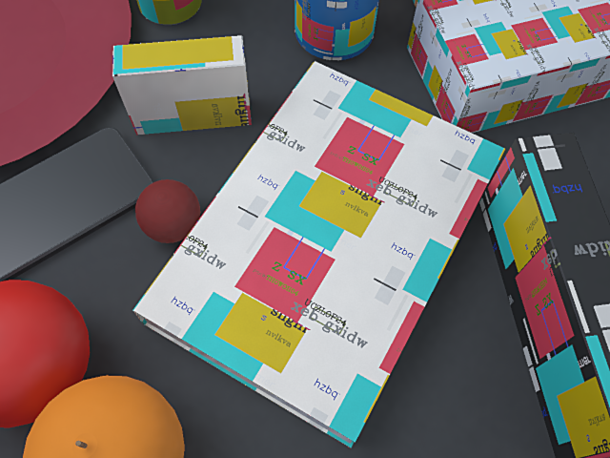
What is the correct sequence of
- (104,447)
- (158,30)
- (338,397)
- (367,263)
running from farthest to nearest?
(158,30) > (367,263) > (338,397) > (104,447)

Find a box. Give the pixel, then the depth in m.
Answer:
[183,84], 0.422 m

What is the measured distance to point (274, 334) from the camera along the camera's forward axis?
1.223 ft

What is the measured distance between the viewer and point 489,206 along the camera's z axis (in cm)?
42.8

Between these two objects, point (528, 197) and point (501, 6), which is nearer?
point (528, 197)

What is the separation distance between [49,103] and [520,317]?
0.37m

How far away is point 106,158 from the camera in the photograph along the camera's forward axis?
1.474 feet

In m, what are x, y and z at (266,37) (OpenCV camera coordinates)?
(-0.032, -0.158, 0.511)

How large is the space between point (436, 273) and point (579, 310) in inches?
3.58

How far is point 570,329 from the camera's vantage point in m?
0.33

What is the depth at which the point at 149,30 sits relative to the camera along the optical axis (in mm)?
513

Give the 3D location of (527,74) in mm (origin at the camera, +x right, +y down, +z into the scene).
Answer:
(153, -106, 423)

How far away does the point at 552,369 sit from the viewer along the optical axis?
0.36 m

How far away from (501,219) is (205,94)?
0.22 meters

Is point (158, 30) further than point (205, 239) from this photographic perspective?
Yes

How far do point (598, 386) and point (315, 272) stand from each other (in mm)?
170

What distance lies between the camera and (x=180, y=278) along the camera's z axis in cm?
38.8

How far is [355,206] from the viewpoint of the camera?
0.41m
